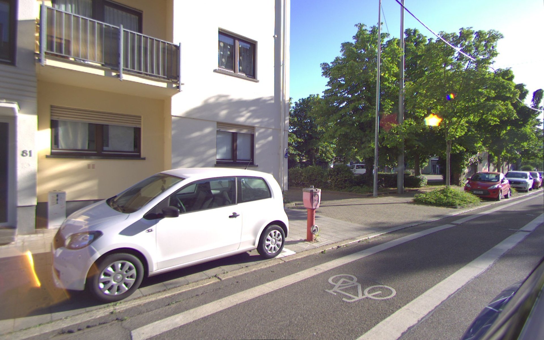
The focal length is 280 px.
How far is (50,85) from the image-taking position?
6.37m

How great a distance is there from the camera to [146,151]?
7670mm

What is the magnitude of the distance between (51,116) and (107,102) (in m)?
1.20

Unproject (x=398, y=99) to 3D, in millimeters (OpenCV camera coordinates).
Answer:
(7149, -3574, 15473)

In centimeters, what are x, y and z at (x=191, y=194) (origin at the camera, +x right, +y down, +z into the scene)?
(-147, 51, 537)

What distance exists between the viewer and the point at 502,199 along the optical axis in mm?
14544

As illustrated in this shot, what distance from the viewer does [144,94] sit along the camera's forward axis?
293 inches

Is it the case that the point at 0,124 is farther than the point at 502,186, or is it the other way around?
the point at 502,186

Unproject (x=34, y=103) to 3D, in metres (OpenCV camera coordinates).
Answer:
(-4.77, -1.23, 5.73)

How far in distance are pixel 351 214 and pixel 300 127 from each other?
33.0 meters

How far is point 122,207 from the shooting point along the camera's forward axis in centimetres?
378

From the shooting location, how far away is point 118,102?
7.24m

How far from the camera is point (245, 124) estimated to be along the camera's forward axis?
30.2ft

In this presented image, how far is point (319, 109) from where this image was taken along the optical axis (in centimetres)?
1607

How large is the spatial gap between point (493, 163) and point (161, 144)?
108ft

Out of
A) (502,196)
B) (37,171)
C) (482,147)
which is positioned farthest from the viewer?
(482,147)

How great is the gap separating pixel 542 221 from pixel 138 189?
10.6 m

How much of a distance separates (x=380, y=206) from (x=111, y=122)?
9387 millimetres

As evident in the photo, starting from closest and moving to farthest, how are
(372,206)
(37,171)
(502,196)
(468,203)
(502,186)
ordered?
(37,171), (372,206), (468,203), (502,186), (502,196)

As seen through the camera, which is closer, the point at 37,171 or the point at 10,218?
the point at 10,218

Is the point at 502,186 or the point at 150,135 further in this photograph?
the point at 502,186

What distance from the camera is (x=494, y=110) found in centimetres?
1252

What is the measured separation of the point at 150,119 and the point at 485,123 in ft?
70.3
